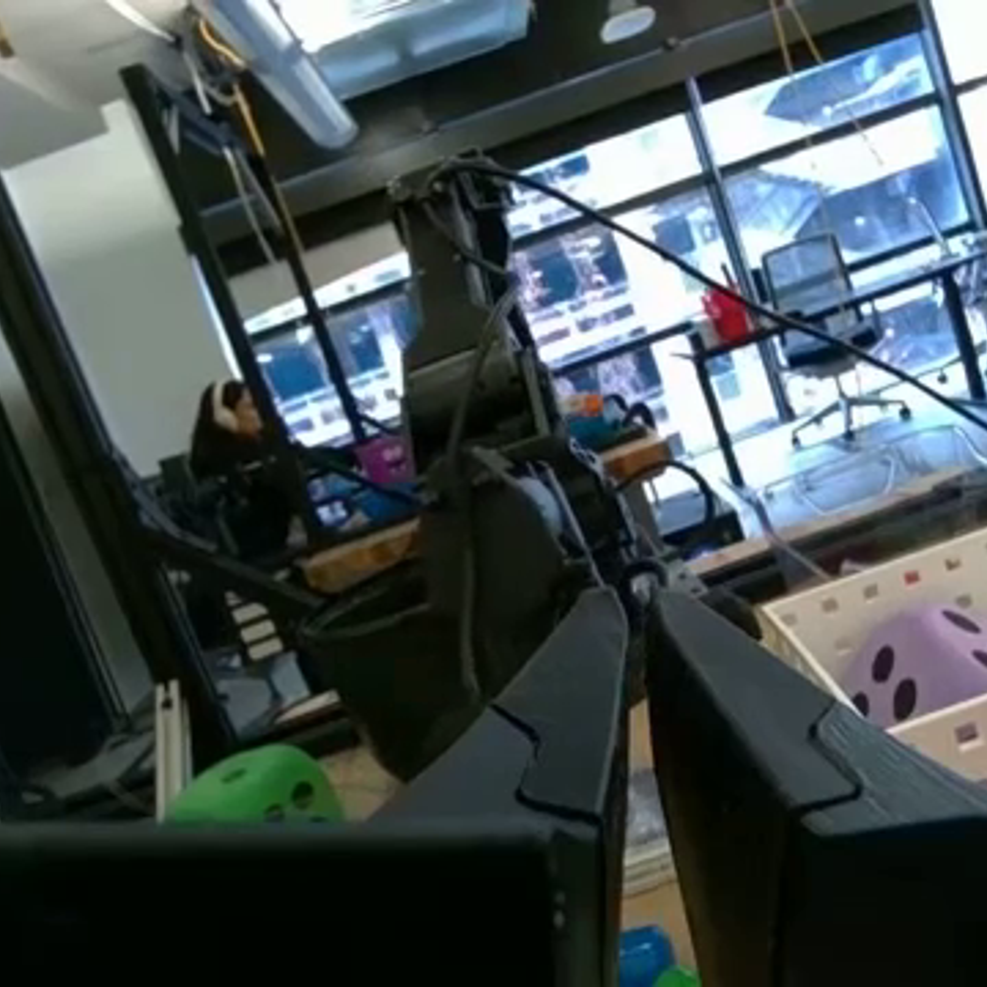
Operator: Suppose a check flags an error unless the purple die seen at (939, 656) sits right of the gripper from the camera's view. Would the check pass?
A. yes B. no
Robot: A
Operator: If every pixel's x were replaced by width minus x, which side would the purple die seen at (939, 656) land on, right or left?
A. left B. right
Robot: A
